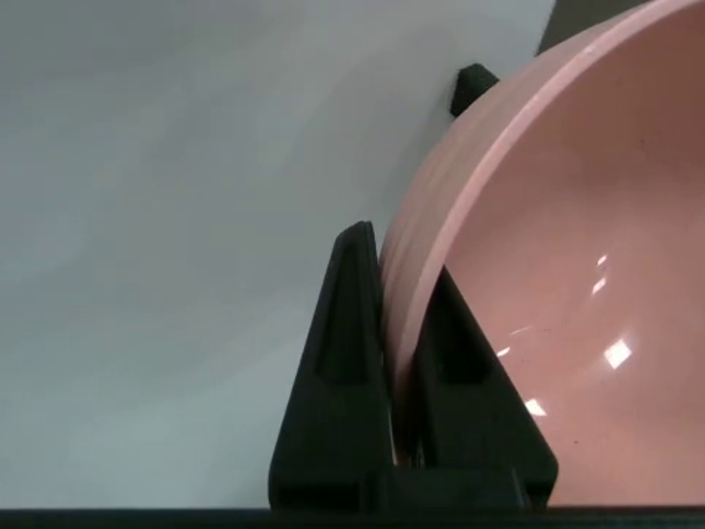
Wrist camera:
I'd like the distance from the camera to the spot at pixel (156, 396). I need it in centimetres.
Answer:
Roughly 22.2 centimetres
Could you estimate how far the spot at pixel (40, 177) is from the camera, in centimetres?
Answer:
Roughly 17.0 centimetres
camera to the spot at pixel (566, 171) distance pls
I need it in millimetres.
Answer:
Roughly 145 millimetres
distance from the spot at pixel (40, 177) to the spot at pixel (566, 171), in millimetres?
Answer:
Roughly 177 millimetres
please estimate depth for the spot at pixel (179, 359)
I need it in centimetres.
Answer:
Roughly 21.1 centimetres
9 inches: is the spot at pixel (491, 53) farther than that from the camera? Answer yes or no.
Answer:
No
